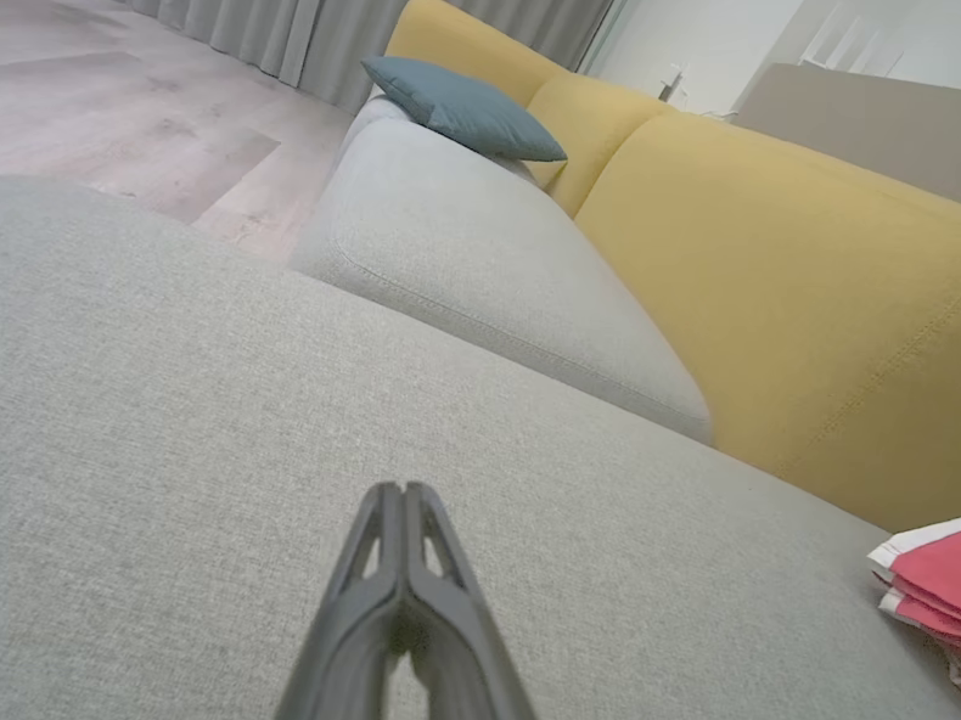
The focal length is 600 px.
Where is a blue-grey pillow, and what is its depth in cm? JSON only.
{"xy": [449, 102], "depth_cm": 154.4}
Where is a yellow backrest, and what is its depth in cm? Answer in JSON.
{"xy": [898, 339], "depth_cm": 62.1}
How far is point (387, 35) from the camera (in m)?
3.18
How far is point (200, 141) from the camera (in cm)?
180.0
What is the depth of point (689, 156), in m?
1.16
